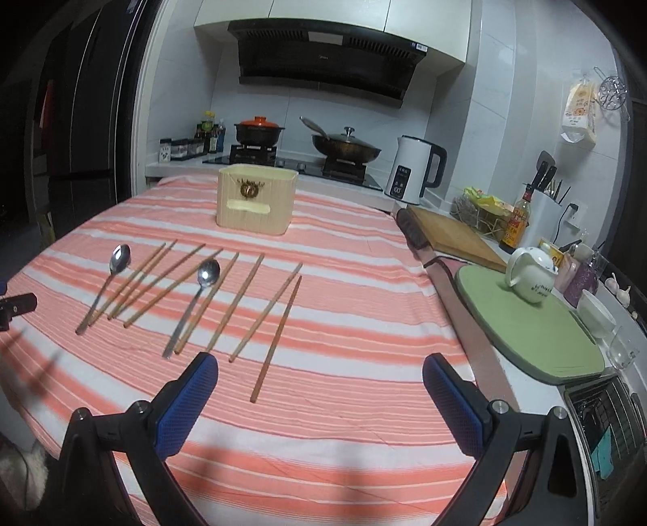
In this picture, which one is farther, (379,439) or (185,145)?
(185,145)

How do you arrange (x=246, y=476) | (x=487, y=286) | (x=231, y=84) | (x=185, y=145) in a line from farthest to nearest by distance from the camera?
(x=231, y=84)
(x=185, y=145)
(x=487, y=286)
(x=246, y=476)

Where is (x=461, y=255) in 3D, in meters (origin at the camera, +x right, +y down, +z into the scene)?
(0.294, -0.051, 0.453)

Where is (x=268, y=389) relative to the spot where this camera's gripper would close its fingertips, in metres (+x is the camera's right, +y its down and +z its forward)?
(-0.051, 0.072, 0.096)

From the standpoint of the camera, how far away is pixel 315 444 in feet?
0.60

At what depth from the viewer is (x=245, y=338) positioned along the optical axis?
0.27 metres

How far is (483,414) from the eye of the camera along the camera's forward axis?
0.201 feet

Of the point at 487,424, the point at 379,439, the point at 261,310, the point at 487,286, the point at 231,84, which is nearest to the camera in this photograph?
the point at 487,424

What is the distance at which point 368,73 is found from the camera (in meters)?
0.88

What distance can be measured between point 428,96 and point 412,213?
995mm

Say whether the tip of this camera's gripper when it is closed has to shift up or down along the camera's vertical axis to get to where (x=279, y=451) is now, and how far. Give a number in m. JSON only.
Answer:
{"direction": "down", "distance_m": 0.108}

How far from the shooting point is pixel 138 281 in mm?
308

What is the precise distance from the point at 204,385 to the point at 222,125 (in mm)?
1486

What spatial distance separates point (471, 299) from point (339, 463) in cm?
26.8

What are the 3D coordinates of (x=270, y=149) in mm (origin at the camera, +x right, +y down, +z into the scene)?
(-234, -625, 1059)

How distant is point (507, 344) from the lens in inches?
8.77

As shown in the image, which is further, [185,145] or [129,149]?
[185,145]

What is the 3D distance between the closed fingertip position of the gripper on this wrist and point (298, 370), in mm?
139

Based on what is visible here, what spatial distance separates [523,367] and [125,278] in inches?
22.17

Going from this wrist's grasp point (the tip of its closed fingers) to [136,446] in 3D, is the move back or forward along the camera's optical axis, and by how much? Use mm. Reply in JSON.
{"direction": "back", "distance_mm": 84}

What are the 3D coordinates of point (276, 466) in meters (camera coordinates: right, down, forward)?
(-0.034, 0.151, 0.158)

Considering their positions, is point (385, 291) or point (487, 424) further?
point (385, 291)

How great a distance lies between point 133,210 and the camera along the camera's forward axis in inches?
20.37

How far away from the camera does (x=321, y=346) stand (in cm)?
28.7

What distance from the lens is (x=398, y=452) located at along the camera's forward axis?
0.18 meters

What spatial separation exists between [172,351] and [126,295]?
0.450ft

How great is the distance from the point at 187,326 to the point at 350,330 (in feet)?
0.68
